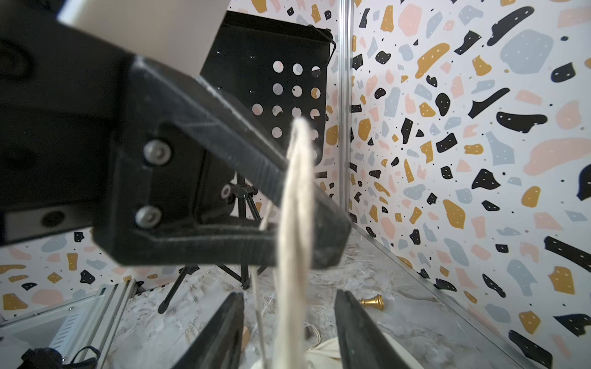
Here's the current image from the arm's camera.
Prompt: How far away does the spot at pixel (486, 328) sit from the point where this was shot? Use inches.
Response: 17.0 in, roughly.

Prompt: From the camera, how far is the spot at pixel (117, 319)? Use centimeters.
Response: Looks like 49.3 cm.

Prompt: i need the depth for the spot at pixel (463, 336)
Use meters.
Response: 0.410 m.

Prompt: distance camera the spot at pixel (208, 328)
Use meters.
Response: Its depth is about 0.070 m.

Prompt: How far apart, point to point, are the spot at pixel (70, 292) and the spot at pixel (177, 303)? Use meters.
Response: ~0.310 m

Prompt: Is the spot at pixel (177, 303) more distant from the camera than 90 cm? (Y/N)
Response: N

